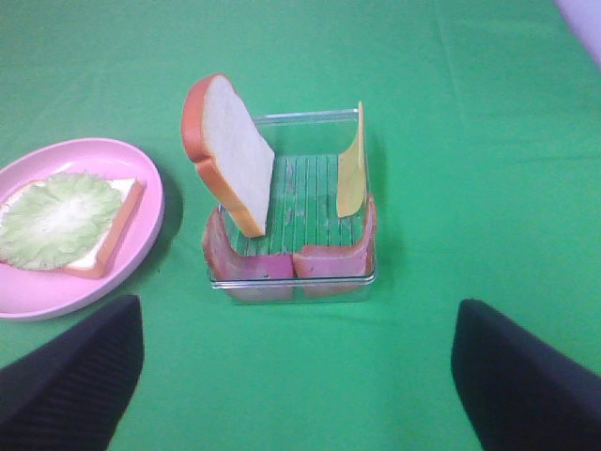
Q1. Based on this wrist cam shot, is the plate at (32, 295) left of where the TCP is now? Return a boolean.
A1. true

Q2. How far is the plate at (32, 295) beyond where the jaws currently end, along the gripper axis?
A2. 27.4 cm

